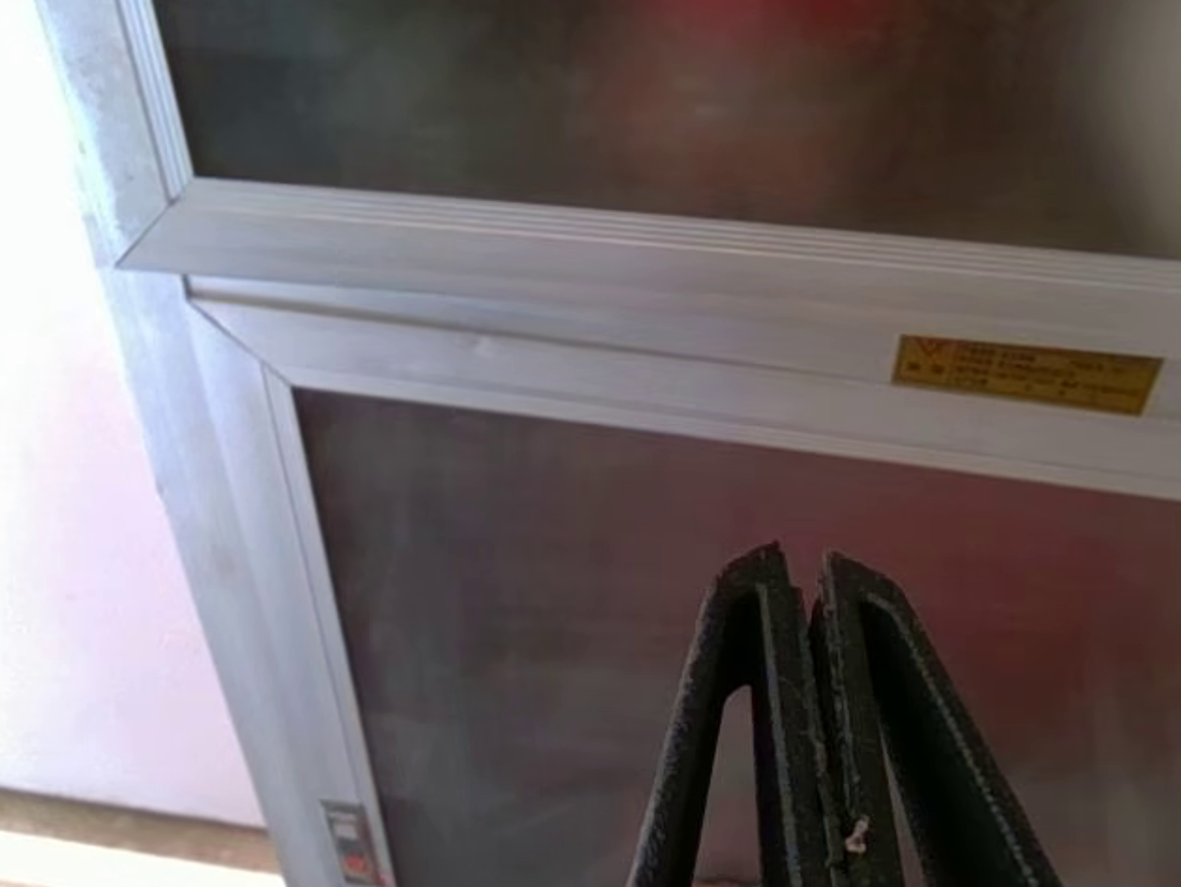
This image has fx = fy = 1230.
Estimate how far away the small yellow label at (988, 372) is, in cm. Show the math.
Actual size ≈ 8.9 cm
Endpoints: (895, 364), (1155, 387)
Size in pixels = √((1155 - 895)² + (387 - 364)²) = 261 px
Depth = focal length × actual size / size in pixels = 1230 × 8.9 / 261 = 41.9 cm
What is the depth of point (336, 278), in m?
0.43
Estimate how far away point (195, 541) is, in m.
0.55
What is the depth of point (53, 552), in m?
0.89
